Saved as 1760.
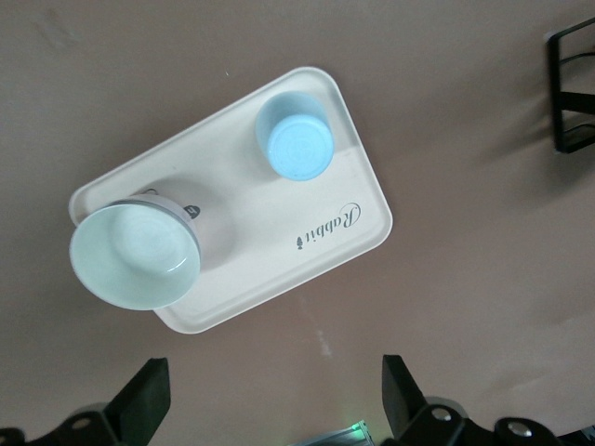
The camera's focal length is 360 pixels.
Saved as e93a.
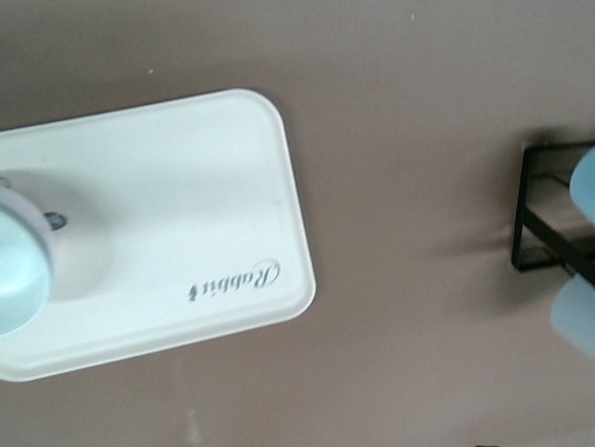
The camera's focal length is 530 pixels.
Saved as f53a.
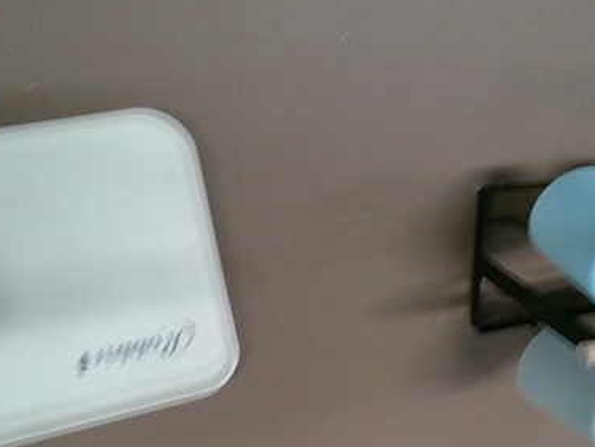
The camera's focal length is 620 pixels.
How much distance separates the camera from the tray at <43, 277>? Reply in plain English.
It's 0.444 m away.
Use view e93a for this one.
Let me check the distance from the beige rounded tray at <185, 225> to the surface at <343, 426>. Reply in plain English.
Approximately 0.306 m.
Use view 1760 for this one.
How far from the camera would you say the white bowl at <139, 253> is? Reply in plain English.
It's roughly 0.394 m from the lens.
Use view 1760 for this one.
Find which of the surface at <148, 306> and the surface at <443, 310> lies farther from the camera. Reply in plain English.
The surface at <443, 310> is deeper.
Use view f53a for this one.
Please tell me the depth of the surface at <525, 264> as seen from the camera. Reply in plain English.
Close to 0.527 m.
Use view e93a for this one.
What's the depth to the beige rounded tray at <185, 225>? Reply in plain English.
Depth: 0.468 m.
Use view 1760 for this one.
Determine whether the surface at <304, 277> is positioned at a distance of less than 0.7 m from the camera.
yes
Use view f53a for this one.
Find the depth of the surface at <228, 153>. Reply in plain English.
Roughly 0.449 m.
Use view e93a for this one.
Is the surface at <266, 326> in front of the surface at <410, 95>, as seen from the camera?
no
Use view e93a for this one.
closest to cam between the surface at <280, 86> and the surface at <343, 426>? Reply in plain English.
It's the surface at <280, 86>.
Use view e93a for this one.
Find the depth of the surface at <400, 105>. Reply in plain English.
Looks like 0.446 m.
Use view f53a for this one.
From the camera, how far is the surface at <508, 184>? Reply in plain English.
It's about 0.503 m away.
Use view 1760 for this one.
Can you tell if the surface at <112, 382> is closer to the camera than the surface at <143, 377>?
no
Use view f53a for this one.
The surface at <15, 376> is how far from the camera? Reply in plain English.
The depth is 0.459 m.
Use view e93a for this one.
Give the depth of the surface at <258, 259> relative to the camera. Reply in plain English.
0.489 m.
